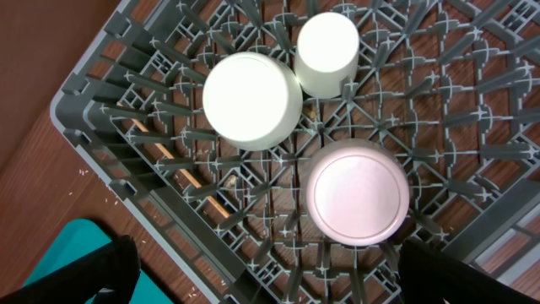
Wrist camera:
Side of the grey rack at (240, 243) the gripper is on (as seen in the image): right
compared to the cup at (357, 185), the grey rack at (240, 243) is more to the left in this shot.
The way the cup at (357, 185) must go, vertically in the frame, to land at the grey rack at (240, 243) is down.
